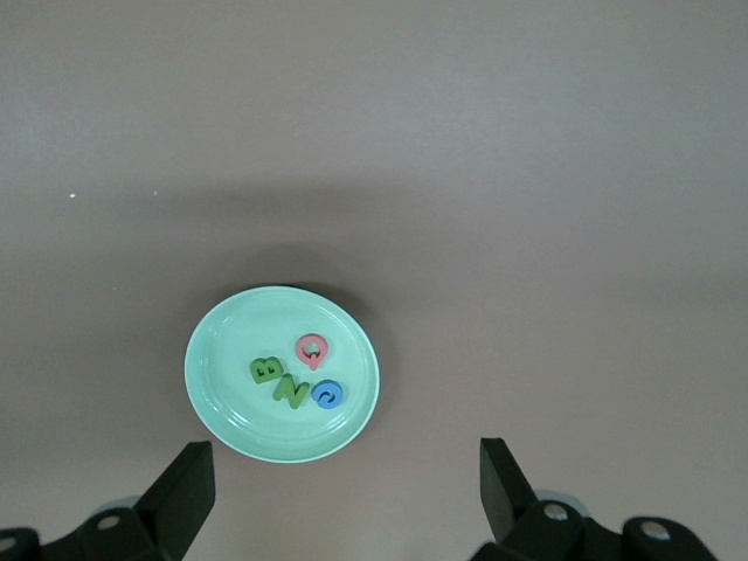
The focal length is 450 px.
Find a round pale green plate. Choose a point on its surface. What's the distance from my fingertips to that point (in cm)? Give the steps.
Where the fingertips would meet: pixel (346, 447), depth: about 16.4 cm
Round pale green plate: pixel (261, 321), depth: about 46.5 cm
Ahead = object depth - fingertip depth = 46.5 - 16.4 = 30.1 cm
Right of the fingertips: about -10.8 cm
Down from the fingertips: about -1.9 cm
Distance = sqrt(ahead^2 + right^2 + down^2) = sqrt(30.1^2 + (-10.8)^2 + (-1.9)^2) = 32.0 cm
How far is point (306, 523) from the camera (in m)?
0.54
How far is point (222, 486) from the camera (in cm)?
52.3
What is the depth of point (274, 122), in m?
0.42
